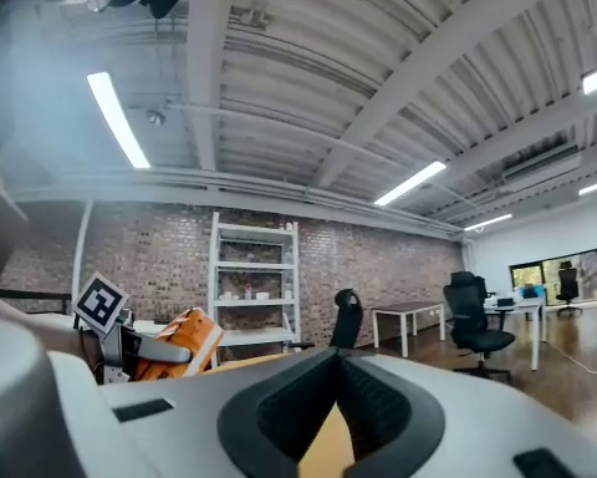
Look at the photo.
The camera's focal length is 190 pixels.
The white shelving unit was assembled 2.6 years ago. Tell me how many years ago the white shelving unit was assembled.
The white shelving unit was assembled 2.6 years ago.
The grey table seen at (416, 308) to the spot at pixel (366, 294), how far (meters)? Answer in JSON.
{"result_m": 0.89}
I'd like the distance from the camera to the spot at pixel (366, 294). Report lengths in meters. Answer in JSON.
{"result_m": 3.06}
How much greater is the camera distance to the grey table seen at (416, 308) than to the spot at pixel (265, 130) (meters)? Answer in JSON.
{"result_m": 0.41}
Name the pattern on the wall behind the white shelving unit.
Brick pattern
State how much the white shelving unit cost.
Can't tell from the photo
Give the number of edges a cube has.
12 edges
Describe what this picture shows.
A wide-angle view past a gripper's dark jaws shows an office-like room with a brick wall, a white shelving unit, desks, black chairs and a ceiling with long lights.
What's the camera's distance to the spot at pixel (222, 268) (meters)? Answer in JSON.
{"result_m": 2.52}
